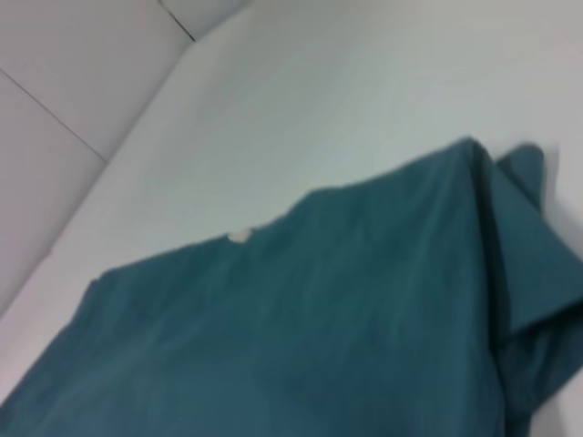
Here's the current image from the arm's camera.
Question: Point (99, 127) vs point (365, 198): is the first one farther from the camera?
Answer: yes

Question: Compute the depth of point (150, 45) in camera coordinates.
Answer: About 118.8 cm.

Question: Say the depth of point (104, 117).
Answer: Around 108.5 cm.

Question: How far does point (24, 85) lie from the point of view of this shot?
Answer: 97.4 cm from the camera.

